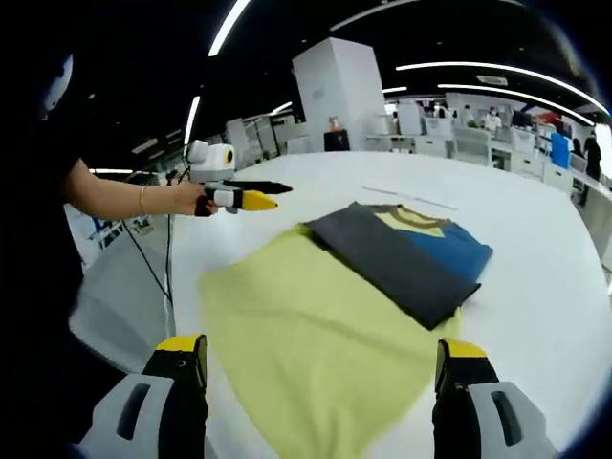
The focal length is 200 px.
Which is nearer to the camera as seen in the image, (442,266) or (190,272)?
(442,266)

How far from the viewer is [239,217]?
1.954 ft

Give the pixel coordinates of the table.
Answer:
[535,287]

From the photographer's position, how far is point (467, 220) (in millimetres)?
332

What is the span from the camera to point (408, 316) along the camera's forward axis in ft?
0.655

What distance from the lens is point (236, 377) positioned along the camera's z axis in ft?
0.577

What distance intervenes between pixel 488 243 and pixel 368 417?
32.7 centimetres

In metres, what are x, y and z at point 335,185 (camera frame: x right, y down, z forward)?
(0.059, -0.206, 0.662)

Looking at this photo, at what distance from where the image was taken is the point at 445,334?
6.55 inches

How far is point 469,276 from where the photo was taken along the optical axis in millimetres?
212

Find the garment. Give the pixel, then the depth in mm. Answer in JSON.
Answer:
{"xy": [406, 253], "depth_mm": 285}

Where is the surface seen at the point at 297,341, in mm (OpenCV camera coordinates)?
(-22, 106, 207)

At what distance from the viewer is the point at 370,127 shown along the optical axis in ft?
8.862

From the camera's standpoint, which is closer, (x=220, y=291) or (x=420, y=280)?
(x=420, y=280)

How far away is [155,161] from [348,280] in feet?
21.557

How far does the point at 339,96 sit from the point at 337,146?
0.817 m

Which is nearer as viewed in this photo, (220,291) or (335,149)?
(220,291)

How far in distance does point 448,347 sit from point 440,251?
231mm

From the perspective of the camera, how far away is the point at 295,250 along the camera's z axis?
1.184ft
